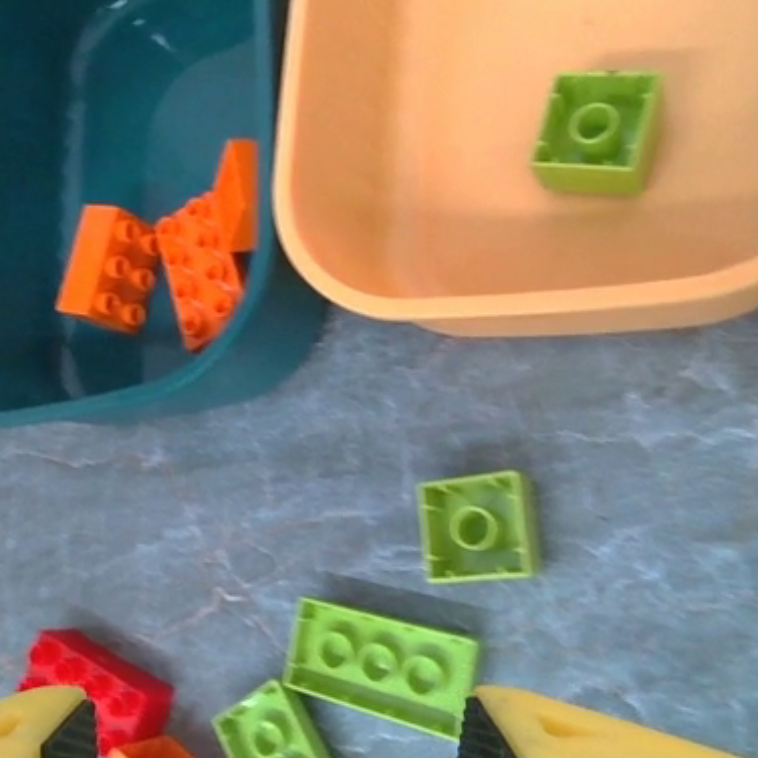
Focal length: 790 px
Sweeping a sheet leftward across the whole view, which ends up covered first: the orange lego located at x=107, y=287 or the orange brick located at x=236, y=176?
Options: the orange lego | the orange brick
the orange brick

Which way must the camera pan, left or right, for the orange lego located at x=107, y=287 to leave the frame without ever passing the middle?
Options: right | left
right

